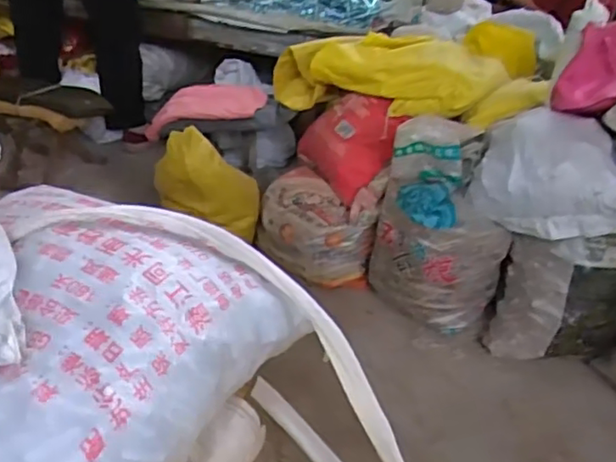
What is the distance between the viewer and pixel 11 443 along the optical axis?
1.476ft

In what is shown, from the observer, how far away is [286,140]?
230.1 cm

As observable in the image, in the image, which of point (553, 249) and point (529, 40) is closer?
point (553, 249)

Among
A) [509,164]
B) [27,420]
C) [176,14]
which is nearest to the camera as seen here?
[27,420]

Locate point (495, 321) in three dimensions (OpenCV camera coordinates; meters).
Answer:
(0.451, 0.218, 1.495)

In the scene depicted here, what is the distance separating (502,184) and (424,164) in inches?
6.85

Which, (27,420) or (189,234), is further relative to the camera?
(189,234)

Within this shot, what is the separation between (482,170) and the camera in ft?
4.50

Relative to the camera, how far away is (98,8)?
2121 millimetres

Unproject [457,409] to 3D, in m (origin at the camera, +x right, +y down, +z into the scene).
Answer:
(0.355, 0.422, 1.474)

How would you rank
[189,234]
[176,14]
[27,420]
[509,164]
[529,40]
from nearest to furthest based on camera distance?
[27,420]
[189,234]
[509,164]
[529,40]
[176,14]

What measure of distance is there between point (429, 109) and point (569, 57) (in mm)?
327

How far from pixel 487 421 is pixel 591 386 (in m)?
0.26

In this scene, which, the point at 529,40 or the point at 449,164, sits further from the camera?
the point at 529,40

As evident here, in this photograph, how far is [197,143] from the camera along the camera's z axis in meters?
1.46

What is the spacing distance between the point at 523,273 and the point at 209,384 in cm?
104.9

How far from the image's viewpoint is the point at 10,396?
0.48 metres

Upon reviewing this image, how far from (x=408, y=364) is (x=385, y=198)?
422 millimetres

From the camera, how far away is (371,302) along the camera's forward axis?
1.75 meters

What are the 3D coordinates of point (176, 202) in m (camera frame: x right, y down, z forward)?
(-0.324, -0.071, 1.541)

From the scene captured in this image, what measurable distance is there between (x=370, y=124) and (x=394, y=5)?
732 mm

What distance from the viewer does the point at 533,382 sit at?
4.686ft

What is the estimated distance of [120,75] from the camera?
2.25 m
